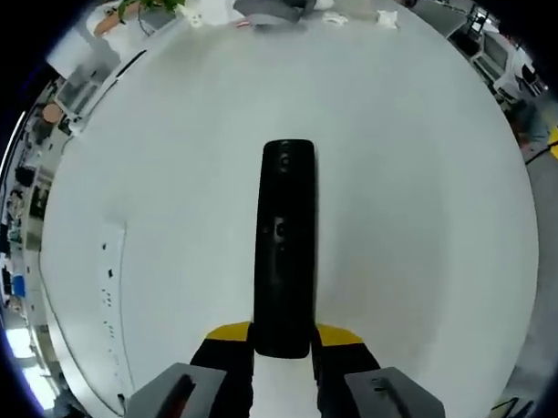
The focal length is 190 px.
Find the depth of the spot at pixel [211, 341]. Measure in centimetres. 7.3 centimetres.
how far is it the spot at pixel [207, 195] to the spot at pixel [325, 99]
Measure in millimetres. 137 millimetres.
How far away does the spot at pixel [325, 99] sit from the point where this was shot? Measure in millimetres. 158 millimetres.
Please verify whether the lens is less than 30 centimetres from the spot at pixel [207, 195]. Yes.
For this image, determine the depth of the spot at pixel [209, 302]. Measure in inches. 5.0 inches.
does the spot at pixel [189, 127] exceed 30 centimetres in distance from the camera No.
